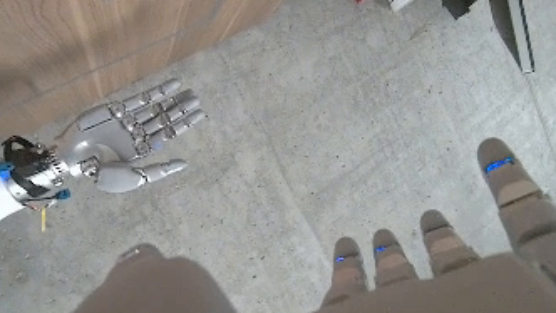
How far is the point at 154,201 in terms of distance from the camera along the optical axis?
98.1 centimetres

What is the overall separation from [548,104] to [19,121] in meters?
1.95

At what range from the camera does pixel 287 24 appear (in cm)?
116.2

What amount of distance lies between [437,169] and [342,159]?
1.371ft

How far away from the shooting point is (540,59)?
1.62 metres

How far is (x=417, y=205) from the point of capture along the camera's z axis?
130.3 cm

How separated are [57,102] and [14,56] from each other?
29.5cm

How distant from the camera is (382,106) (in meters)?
1.27

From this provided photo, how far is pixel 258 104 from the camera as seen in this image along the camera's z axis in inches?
43.65

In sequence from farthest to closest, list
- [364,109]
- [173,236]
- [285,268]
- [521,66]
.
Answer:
[364,109]
[285,268]
[173,236]
[521,66]

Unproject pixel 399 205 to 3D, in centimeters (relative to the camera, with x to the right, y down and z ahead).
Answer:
(42.9, 16.0, 127.1)

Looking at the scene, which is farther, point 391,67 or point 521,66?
point 391,67

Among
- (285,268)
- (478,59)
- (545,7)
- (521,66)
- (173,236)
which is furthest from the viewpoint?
(545,7)

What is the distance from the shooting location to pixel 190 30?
84.0 cm

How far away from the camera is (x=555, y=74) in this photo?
65.32 inches

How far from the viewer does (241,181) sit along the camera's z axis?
107.0 cm

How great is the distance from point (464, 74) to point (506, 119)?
283 mm

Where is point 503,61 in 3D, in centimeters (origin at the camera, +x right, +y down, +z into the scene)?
(94.3, -36.1, 152.6)

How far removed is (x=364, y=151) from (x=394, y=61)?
1.061ft

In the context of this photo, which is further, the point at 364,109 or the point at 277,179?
the point at 364,109

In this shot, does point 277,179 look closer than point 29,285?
No

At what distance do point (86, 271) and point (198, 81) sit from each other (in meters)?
0.53

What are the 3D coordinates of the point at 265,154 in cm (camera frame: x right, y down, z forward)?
(-3.3, -0.1, 110.4)
